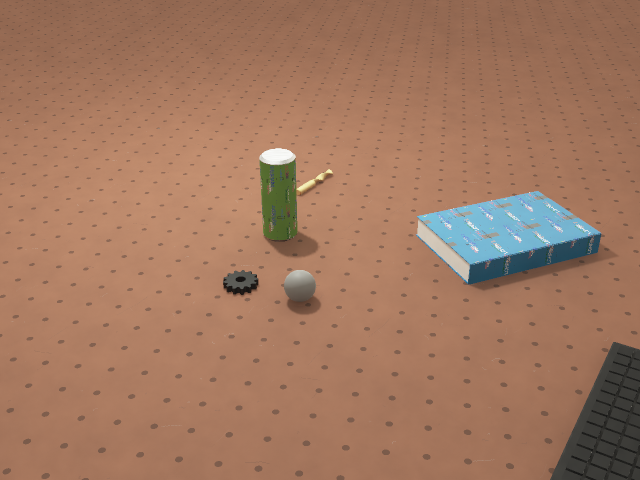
Operator: How far from the camera would you say the ball at (x=299, y=285) is?
Robot: Around 99.0 cm
Operator: In this picture, how far from the camera is the gear at (x=240, y=282)?
Robot: Around 104.1 cm
Operator: What is the depth value of the can at (x=278, y=194)?
Robot: Around 111.2 cm
Operator: Determine whether the spot at pixel (x=587, y=246) is located at a distance greater than 200 cm from the camera.
Robot: No
Operator: Depth order question: does the spot at pixel (x=361, y=219) come after the spot at pixel (x=432, y=110) going away from the camera?
Robot: No
Operator: How far from the camera would you say the spot at pixel (x=577, y=373) is?
Robot: Around 88.5 cm
Operator: Give me the depth of the spot at pixel (x=222, y=182).
Robot: Around 134.0 cm
